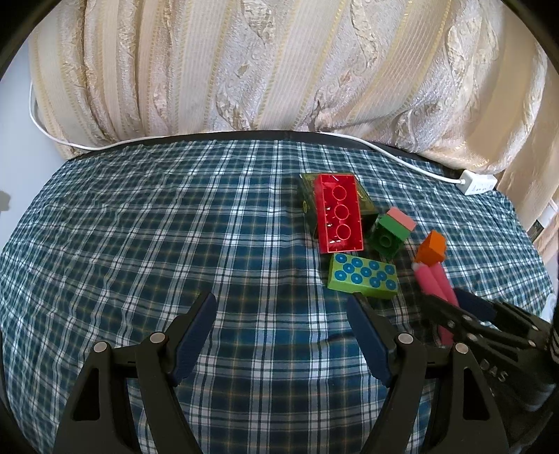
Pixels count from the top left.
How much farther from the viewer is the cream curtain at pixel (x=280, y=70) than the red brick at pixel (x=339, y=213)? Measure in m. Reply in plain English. The cream curtain at pixel (x=280, y=70) is 0.108m farther back.
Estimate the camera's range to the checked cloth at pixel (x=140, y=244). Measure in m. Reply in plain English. It's about 0.187m away.
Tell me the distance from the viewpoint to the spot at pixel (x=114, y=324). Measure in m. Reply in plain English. Estimated at 0.130m.
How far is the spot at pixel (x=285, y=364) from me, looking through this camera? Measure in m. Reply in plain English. The spot at pixel (x=285, y=364) sits about 0.128m away.
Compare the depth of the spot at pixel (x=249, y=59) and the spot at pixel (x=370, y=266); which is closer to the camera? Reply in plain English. The spot at pixel (x=370, y=266) is nearer the lens.
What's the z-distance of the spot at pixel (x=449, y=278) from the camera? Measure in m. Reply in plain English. That's 0.182m.
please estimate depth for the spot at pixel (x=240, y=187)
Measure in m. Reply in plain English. It's 0.253m away.
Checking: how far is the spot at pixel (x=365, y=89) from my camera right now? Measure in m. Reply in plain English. 0.280m.
